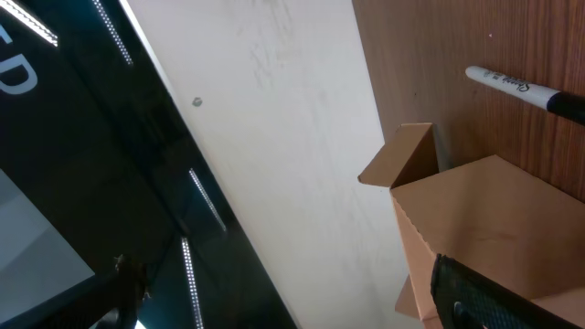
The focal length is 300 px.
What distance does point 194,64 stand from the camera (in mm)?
548

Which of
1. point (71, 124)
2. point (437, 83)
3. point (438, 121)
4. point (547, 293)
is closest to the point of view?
point (547, 293)

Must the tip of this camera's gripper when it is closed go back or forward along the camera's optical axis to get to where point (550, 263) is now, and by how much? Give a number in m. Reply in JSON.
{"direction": "forward", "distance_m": 0.077}

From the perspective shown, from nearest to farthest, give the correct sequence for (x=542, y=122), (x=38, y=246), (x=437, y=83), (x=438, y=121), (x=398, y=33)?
(x=542, y=122), (x=437, y=83), (x=398, y=33), (x=438, y=121), (x=38, y=246)

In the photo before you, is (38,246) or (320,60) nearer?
(320,60)

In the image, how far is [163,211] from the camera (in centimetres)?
67.8

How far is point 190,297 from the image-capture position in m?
0.799

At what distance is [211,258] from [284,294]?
0.235 meters

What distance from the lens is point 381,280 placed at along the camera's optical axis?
834mm

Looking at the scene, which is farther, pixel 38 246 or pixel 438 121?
pixel 38 246

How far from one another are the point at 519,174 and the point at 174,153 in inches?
22.57

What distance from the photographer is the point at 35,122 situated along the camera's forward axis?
0.571 meters

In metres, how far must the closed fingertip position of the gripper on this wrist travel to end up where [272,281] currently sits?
0.760

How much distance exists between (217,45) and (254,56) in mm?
70

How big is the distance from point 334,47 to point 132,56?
1.212ft

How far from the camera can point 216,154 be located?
0.628 metres

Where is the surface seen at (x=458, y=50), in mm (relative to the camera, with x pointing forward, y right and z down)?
(266, 153, -102)

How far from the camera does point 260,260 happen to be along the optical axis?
763 millimetres

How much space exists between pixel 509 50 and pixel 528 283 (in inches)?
6.10

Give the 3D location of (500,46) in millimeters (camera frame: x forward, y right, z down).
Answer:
(213, 153, -86)

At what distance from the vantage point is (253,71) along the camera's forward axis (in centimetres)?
56.3

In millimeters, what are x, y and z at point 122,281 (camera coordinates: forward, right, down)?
(82, -46, 33)

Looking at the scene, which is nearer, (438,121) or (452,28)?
(452,28)

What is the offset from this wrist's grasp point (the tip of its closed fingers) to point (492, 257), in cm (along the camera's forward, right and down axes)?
(9.4, 13.0, 2.5)

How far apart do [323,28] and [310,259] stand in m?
0.549

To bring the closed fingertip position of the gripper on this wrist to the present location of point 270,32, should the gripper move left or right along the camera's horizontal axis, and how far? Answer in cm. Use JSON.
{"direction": "left", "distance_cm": 3.5}

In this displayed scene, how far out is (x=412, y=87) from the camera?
0.422 m
